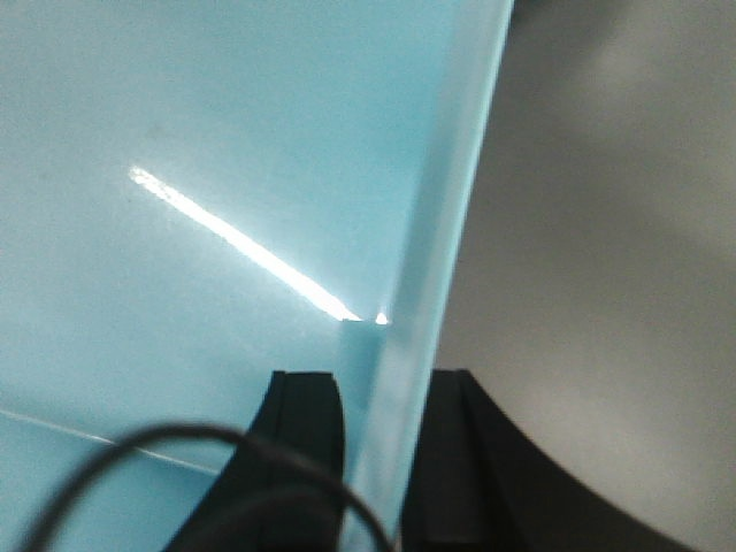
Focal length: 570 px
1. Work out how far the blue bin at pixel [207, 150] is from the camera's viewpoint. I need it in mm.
201 mm
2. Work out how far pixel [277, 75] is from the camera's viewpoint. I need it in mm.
207 mm
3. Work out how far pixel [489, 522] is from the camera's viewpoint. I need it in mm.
76 mm
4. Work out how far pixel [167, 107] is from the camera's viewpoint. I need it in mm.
198 mm
